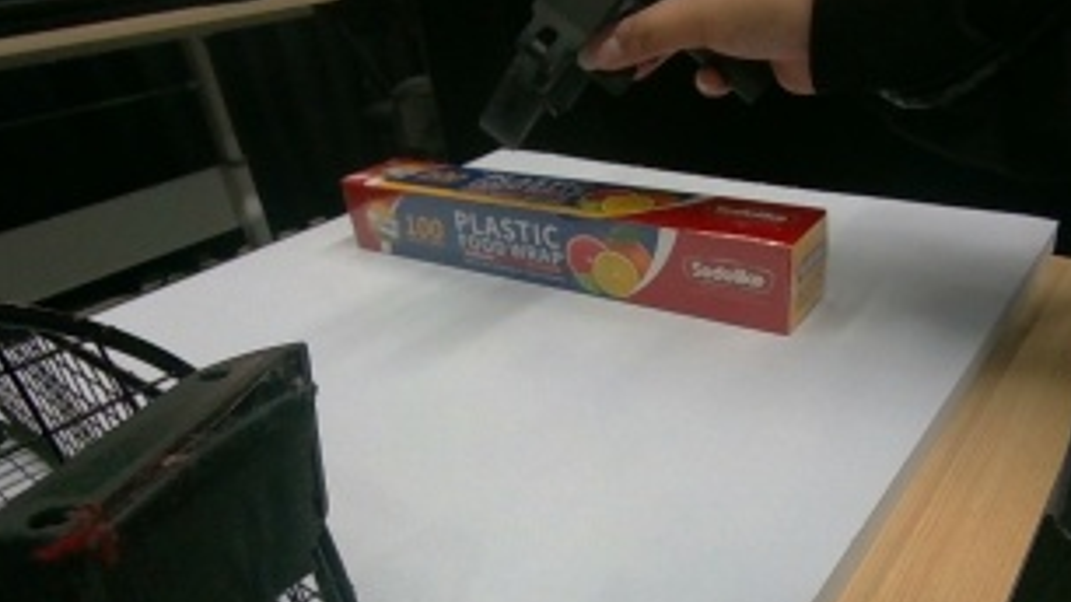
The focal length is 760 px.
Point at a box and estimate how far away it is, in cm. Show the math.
Position in the image: (586, 246)
Edge pixels: (577, 289), (589, 185)
Apparent size = sqrt((589 - 577)^2 + (289 - 185)^2) = 105 px
Physical size: about 6.4 cm
Depth = focal length * physical size / apparent size = 760 * 6.4 / 105 = 46.3 cm
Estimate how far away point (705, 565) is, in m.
0.264
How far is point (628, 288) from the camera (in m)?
0.441
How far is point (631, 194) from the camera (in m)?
0.453
